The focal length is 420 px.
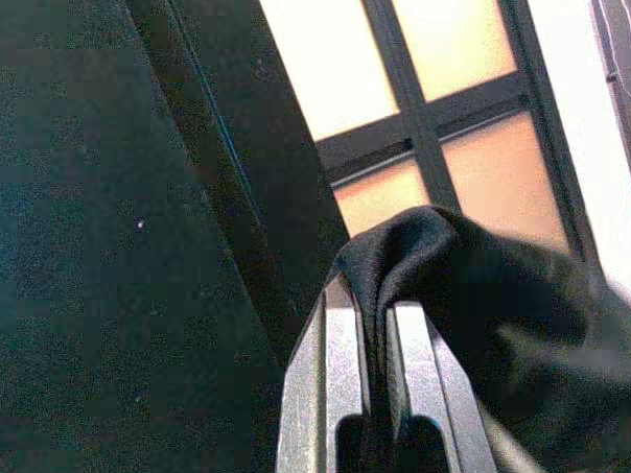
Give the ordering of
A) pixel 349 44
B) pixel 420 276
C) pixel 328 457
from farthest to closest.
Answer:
pixel 349 44 > pixel 420 276 > pixel 328 457

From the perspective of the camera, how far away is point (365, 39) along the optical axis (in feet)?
2.281

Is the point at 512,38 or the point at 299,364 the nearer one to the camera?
the point at 299,364

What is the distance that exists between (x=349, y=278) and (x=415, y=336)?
21 mm

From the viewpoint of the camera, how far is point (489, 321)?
10.8 cm

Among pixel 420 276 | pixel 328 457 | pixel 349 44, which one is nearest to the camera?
pixel 328 457

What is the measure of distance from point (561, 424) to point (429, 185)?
694 mm

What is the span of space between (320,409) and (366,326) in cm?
2.1

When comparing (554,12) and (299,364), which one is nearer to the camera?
(299,364)

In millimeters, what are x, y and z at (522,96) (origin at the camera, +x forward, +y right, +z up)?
(857, 426, 288)

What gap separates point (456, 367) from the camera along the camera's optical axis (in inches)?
2.83

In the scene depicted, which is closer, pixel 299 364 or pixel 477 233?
pixel 299 364

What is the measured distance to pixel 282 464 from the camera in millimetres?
64

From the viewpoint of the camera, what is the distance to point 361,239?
101 mm

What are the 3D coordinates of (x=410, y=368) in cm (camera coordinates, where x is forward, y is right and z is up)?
(7.1, 1.6, -2.2)

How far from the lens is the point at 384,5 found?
70.5cm

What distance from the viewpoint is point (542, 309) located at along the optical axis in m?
0.108

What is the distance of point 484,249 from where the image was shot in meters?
0.104

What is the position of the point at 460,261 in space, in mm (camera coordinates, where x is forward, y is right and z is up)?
(100, 34, -6)

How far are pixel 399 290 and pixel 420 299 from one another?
10mm

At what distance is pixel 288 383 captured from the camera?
70 mm
